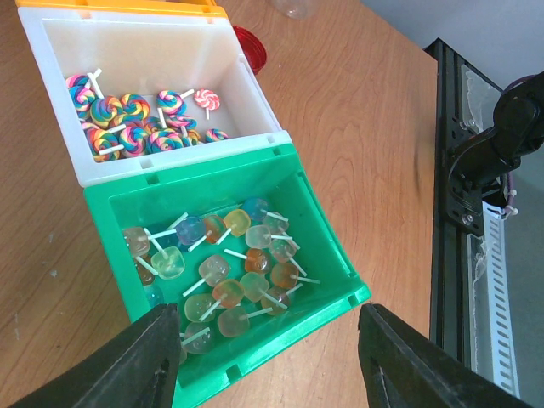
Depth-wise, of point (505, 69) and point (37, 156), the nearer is point (37, 156).
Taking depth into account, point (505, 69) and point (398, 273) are five hundred sixty-one millimetres apart.
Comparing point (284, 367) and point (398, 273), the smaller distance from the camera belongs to point (284, 367).
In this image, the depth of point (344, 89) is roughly four hundred thirty-seven millimetres.
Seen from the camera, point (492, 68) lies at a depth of six hundred fifty-four millimetres.
